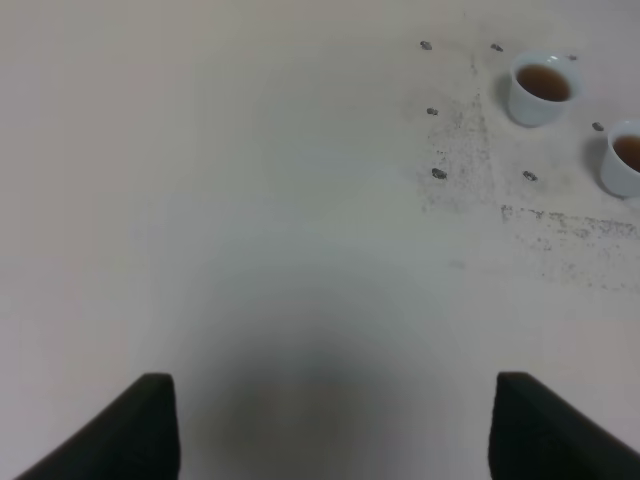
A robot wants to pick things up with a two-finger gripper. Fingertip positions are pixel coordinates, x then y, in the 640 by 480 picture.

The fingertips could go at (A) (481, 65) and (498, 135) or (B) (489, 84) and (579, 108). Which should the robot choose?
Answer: B

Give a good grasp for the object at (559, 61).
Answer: [[489, 79], [578, 121]]

